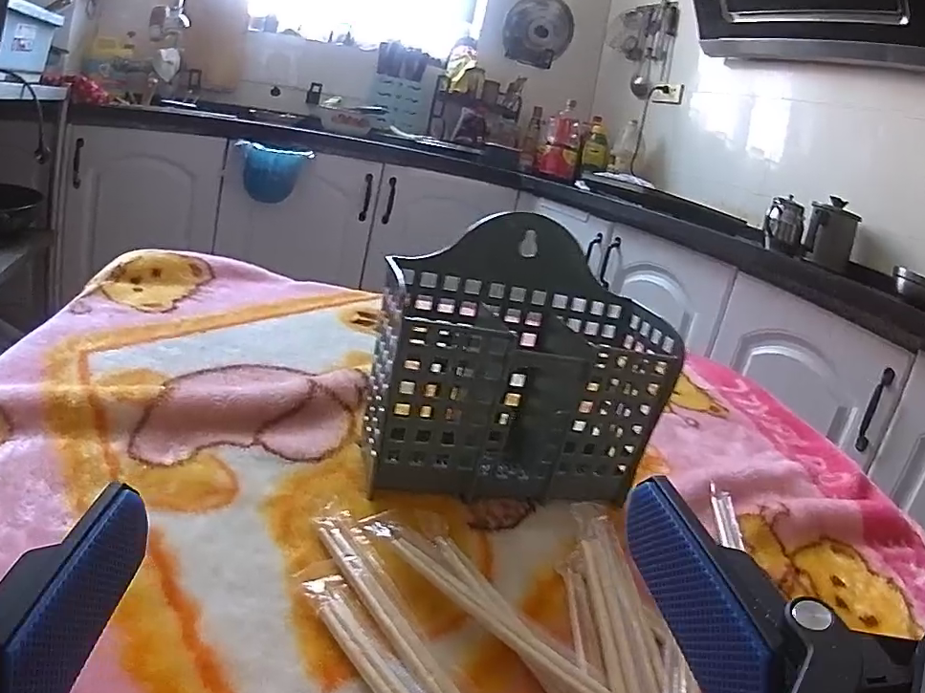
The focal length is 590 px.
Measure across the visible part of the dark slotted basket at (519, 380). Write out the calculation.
Real size ≈ 17.4 cm
Edge pixels: (516, 497), (536, 215)
Size in pixels = sqrt((536 - 516)^2 + (497 - 215)^2) = 283 px
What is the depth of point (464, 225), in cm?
163.0
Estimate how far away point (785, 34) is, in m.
1.17
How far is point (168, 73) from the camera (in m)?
1.53
